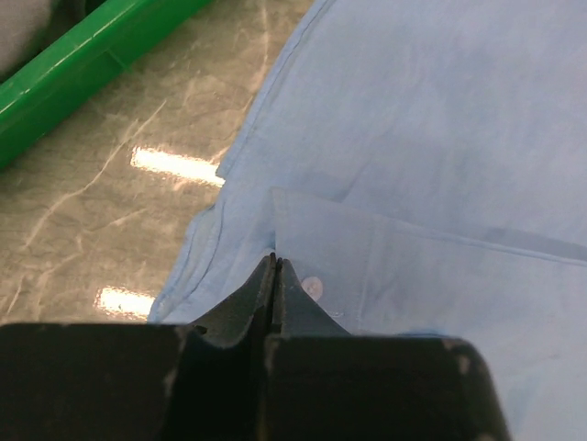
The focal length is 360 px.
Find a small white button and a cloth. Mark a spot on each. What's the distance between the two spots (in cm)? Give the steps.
Small white button: pixel (310, 282), depth ≈ 23.2 cm
Cloth: pixel (406, 160), depth ≈ 24.3 cm
Offset in the image plane ≈ 10.4 cm
Depth offset = 24.3 − 23.2 = 1.1 cm
Total distance = √(offset in the image plane² + depth offset²) = √(10.4² + 1.1²) = 10.5 cm
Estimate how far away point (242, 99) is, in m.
0.23
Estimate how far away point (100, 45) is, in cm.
17.1
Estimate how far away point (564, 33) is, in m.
0.25
